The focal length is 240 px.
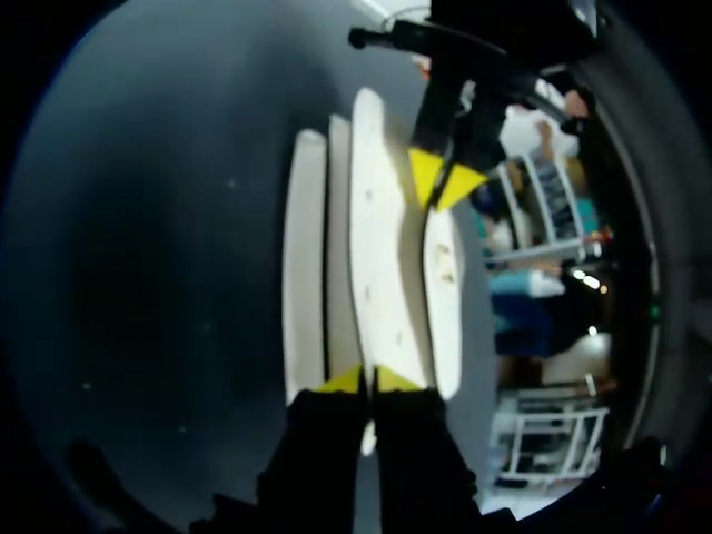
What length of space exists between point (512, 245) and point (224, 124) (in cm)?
270.6

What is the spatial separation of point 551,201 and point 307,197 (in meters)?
2.760

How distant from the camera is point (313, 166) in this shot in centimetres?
14.8

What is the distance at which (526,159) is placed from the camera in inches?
76.88

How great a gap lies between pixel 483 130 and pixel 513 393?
3.393 m

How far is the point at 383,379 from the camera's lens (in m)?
0.092

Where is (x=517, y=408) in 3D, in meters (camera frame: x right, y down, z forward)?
(2.021, 1.767, 2.317)

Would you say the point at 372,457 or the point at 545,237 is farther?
the point at 545,237

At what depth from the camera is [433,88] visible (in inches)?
4.04

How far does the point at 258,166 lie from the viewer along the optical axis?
0.123 meters

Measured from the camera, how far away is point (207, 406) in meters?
0.082

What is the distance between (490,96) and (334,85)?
0.171 m

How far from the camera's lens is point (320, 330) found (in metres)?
0.132

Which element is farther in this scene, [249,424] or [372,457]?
[372,457]

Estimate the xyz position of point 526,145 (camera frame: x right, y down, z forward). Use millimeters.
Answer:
(1822, -1492, 1925)

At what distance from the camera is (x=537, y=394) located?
212.5cm

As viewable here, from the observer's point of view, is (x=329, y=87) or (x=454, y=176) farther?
(x=329, y=87)
